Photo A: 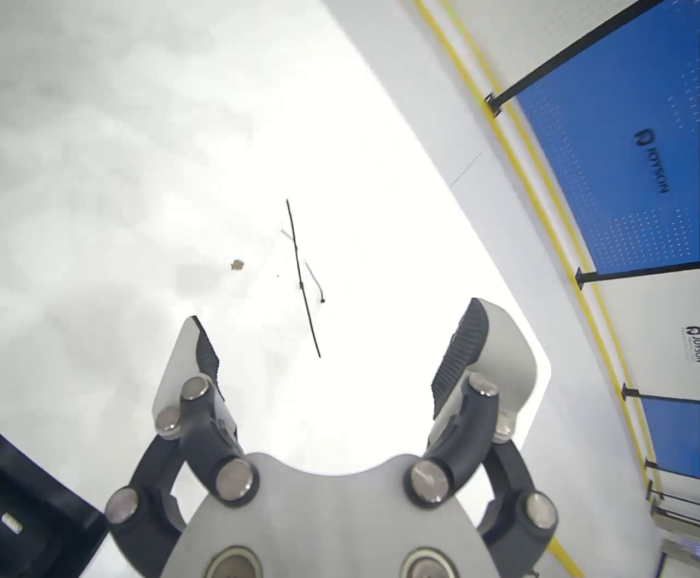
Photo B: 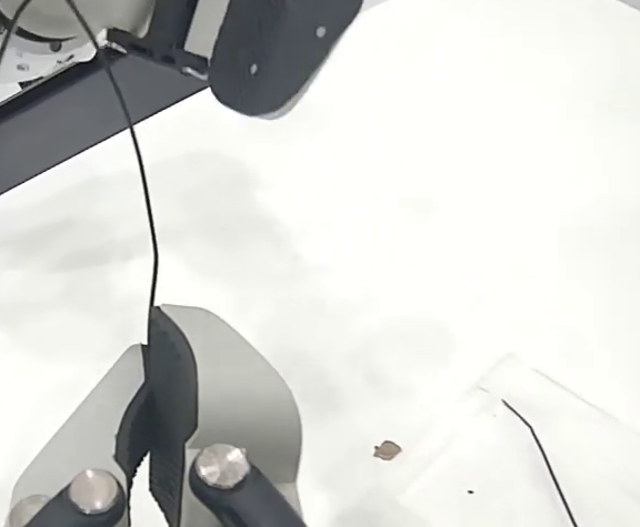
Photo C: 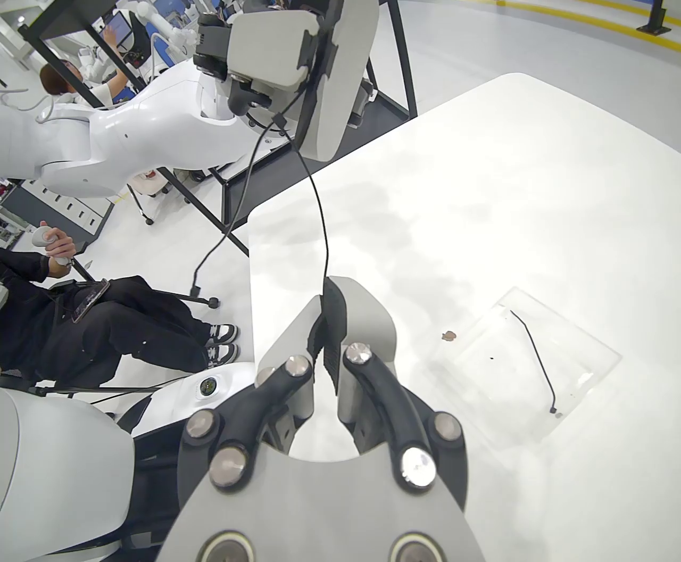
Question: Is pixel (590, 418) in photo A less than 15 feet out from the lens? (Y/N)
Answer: Y

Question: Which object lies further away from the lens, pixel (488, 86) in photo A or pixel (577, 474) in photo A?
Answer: I think pixel (577, 474) in photo A.

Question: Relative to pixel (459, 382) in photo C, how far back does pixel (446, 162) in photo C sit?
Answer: I'd say 0.5 feet.

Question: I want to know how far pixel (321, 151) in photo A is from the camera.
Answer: Depth: 1.2 feet.

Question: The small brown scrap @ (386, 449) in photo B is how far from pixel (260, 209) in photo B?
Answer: ~0.7 feet

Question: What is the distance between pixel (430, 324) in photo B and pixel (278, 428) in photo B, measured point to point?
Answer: 0.9 feet or so.

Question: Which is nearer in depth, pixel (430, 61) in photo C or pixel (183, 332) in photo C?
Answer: The nearer one is pixel (183, 332) in photo C.

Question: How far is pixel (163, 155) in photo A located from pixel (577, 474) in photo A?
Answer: It comes to 10.1 feet.

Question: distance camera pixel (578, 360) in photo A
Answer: It's 6.8 feet away.

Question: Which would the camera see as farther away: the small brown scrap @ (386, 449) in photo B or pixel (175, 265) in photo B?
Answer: Pixel (175, 265) in photo B, by depth.

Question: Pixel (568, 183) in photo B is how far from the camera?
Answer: 1.3 feet from the camera.

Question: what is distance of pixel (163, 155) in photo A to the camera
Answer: 0.9 feet.

